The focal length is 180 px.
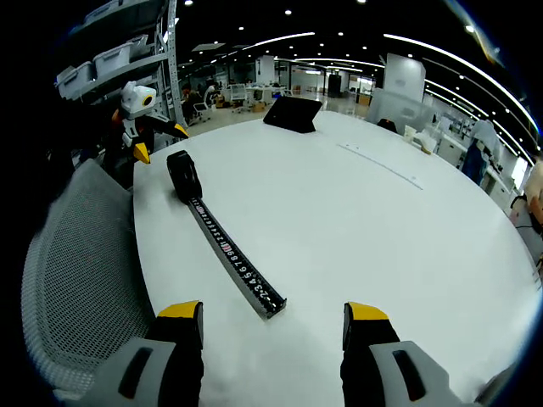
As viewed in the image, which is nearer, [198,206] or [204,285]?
[204,285]

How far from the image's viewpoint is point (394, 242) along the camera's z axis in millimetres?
228

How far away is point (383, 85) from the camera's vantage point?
9.763 ft

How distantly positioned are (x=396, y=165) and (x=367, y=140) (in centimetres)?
17.5

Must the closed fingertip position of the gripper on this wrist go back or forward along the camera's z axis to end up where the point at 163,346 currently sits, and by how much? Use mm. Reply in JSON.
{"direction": "back", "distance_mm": 75}

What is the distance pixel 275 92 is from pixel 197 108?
1901mm

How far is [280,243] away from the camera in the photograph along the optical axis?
0.777ft

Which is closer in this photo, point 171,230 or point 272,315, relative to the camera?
point 272,315

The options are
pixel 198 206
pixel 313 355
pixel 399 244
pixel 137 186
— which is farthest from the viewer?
pixel 137 186

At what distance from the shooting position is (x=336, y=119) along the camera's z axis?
72.5 cm

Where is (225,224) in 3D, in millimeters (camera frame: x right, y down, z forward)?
(-72, 15, 263)

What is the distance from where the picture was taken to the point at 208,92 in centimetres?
345.8

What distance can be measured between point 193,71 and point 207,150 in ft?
18.195

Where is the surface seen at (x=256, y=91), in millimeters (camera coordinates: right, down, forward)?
(-383, -2843, 3420)

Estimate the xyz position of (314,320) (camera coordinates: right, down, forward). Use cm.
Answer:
(4.3, 11.1, 16.2)

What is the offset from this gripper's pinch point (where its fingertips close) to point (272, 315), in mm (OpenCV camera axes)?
(-5, 44, 41)

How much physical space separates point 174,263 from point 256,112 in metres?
3.980

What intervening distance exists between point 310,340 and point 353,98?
5754 millimetres

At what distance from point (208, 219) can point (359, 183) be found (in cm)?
29.4

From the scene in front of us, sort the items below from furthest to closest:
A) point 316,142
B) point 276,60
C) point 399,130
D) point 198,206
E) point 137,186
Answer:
point 276,60, point 399,130, point 316,142, point 137,186, point 198,206

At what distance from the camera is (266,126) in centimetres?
59.4

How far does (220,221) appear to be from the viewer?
0.875ft

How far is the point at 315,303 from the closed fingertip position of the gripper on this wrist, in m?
0.075

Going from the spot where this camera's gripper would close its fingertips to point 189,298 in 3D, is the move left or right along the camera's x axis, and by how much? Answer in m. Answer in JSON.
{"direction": "left", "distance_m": 0.102}

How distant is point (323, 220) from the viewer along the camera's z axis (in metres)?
0.266

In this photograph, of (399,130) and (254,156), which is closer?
(254,156)

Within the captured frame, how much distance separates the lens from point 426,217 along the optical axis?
0.864 feet
